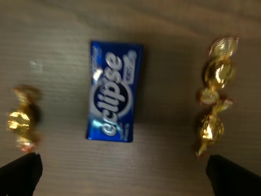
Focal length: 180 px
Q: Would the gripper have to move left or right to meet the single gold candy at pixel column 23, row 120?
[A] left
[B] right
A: A
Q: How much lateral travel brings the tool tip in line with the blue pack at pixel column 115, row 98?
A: left: 1 cm
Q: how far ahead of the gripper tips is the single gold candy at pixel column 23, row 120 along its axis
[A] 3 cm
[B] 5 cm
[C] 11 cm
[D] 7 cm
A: B
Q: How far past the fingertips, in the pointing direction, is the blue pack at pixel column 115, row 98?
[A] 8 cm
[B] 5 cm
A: B
